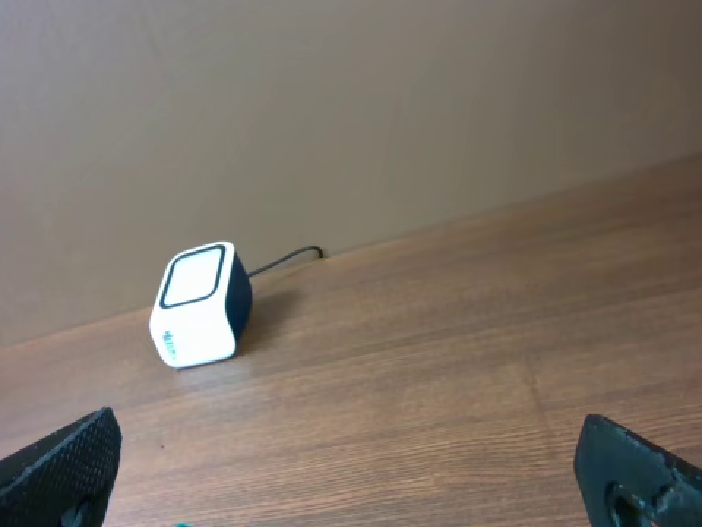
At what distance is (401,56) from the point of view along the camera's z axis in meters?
0.532

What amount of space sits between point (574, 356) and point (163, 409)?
14.51 inches

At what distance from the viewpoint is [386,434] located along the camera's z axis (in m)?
0.339

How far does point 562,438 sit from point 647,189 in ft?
1.221

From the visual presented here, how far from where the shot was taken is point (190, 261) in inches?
21.56

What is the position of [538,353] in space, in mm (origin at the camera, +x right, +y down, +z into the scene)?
(143, 69, 361)

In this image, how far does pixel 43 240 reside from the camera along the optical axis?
0.660 m

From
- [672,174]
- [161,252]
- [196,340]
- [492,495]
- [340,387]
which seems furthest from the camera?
[161,252]

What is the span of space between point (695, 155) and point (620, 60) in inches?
6.17

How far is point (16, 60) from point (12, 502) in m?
0.653

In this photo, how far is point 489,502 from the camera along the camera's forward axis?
0.884 feet

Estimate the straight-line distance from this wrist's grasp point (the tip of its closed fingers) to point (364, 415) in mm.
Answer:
280

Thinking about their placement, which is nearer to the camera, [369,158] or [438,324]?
[438,324]

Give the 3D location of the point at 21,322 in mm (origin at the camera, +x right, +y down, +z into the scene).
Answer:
(-513, 92, 729)

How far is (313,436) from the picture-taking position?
359mm

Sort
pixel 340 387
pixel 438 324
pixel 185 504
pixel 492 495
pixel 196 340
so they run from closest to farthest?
pixel 492 495
pixel 185 504
pixel 340 387
pixel 438 324
pixel 196 340

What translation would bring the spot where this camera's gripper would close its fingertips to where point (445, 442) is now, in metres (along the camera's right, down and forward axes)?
(0.064, 0.085, 0.222)

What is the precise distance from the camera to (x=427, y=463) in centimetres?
30.5

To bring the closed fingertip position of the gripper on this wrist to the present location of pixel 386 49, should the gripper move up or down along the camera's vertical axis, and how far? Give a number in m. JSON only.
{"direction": "up", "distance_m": 0.275}

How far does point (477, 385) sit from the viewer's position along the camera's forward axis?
35.2 cm

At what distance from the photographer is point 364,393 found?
15.17 inches

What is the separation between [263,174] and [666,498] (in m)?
0.577

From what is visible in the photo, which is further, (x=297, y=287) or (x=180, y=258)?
(x=297, y=287)

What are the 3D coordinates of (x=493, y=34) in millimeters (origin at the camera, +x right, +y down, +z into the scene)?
(157, -252, 519)

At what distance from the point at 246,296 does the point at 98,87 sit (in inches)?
12.05

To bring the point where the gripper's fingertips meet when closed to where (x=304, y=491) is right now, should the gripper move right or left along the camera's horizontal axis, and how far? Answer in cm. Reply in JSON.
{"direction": "left", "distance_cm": 3.0}

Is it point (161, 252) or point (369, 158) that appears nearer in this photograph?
point (369, 158)
